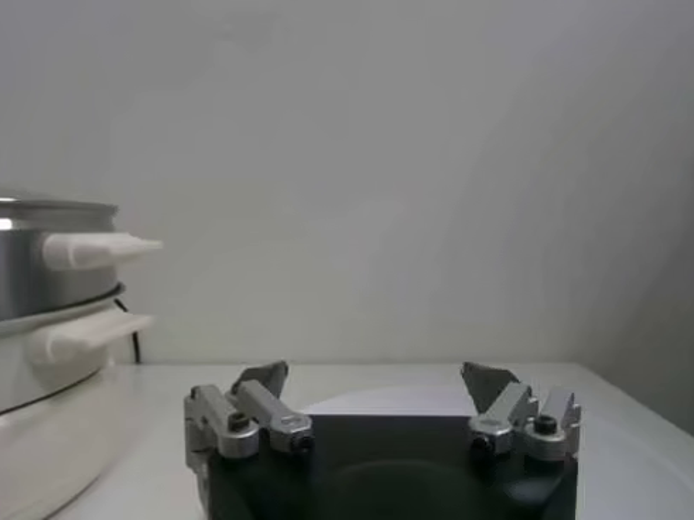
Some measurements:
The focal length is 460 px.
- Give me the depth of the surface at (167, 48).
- 63.5 centimetres.
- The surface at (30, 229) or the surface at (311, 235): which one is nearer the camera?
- The surface at (30, 229).
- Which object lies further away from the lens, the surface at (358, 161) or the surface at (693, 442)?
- The surface at (358, 161).
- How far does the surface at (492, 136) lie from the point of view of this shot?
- 63.6 centimetres.
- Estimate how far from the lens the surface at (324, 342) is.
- 67.4 centimetres.
